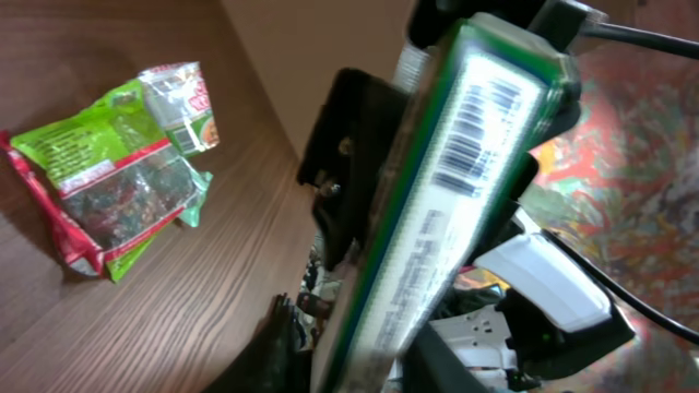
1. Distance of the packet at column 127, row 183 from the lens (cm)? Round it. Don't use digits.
Thirty-five centimetres
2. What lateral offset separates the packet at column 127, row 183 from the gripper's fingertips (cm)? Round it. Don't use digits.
Left by twenty-two centimetres
